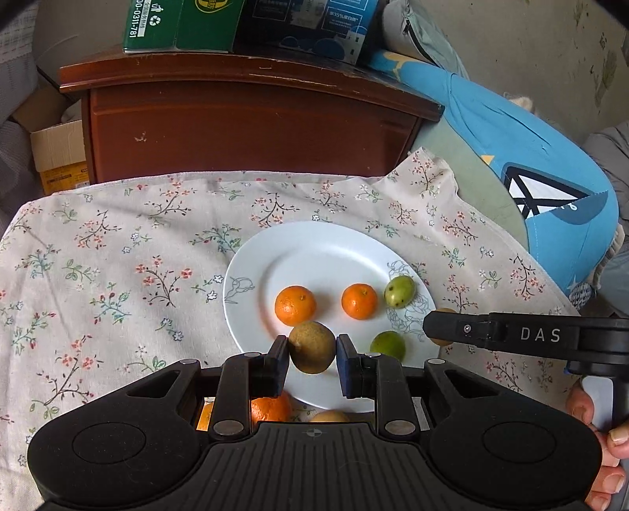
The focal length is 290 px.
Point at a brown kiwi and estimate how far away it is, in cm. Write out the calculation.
Pixel: (313, 347)
Edges: (312, 320), (312, 374)
Span in pixels = 374 - 320 = 54 px
Real span ≈ 2.7 cm
Distance from the camera = focal length × real span / span in pixels = 290 × 2.7 / 54 = 14.5 cm
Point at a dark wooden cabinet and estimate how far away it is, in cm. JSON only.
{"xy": [252, 126], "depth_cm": 30.6}
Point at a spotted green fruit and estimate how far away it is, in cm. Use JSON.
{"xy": [400, 291], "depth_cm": 26.5}
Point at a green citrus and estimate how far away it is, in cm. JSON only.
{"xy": [387, 345], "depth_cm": 21.6}
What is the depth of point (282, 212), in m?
0.330
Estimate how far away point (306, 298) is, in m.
0.224
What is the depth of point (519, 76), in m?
0.728
